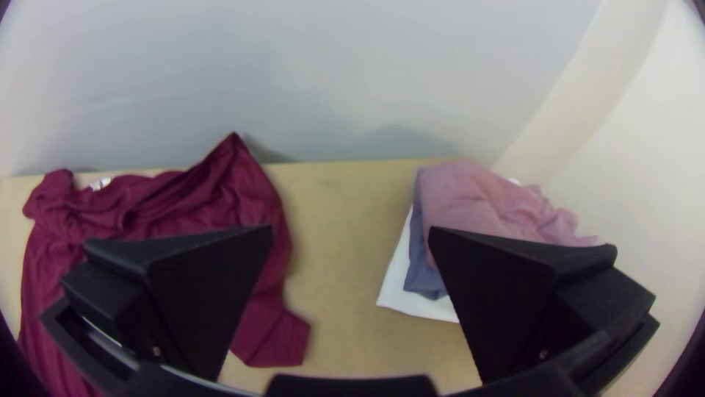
Query: Could you estimate how far the spot at (214,108) is from the camera, in centimetres? A rough figure will do. Don't use digits.
Result: Thirty-one centimetres.
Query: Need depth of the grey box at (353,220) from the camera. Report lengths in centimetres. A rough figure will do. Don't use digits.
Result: Not in this picture.
Query: Point to any shirt.
Result: (257,213)
